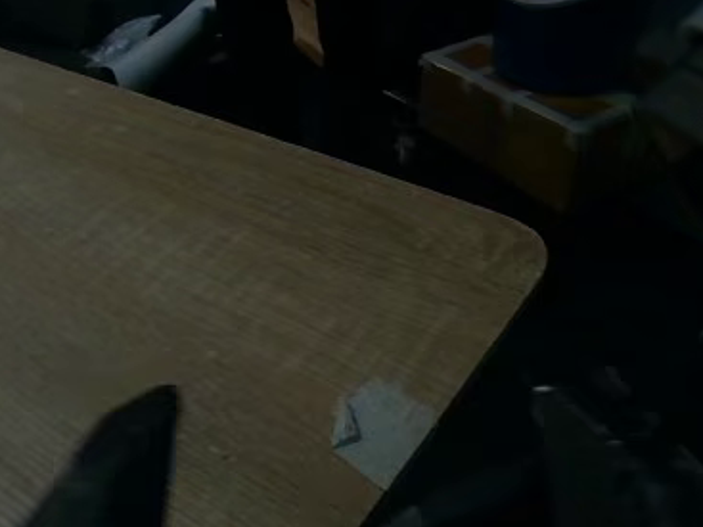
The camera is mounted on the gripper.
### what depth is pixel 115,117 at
around 44 cm

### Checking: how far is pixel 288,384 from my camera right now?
around 29 cm

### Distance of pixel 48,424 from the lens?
around 27 cm

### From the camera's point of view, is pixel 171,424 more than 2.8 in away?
yes

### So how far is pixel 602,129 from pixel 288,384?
around 105 cm

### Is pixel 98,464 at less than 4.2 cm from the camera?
no

